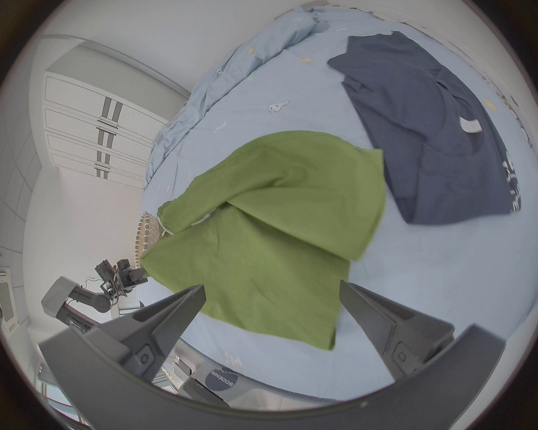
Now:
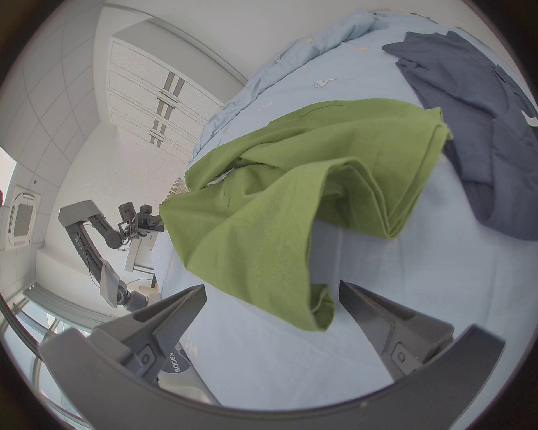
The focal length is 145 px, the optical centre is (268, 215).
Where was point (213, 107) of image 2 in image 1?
[157, 125]
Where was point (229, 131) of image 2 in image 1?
[185, 154]
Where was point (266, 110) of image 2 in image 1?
[222, 134]
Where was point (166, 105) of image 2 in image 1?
[106, 133]
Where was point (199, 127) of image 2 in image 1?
[144, 148]
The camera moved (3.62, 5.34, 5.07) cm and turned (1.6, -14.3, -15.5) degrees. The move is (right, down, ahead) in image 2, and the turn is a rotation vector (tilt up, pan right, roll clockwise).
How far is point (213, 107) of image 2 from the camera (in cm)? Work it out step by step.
In image 1: (157, 125)
Lens distortion: too large to triangulate
Depth ~ 117.5 cm
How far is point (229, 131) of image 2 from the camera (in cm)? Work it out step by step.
In image 1: (185, 154)
Lens distortion: too large to triangulate
Depth ~ 56.9 cm
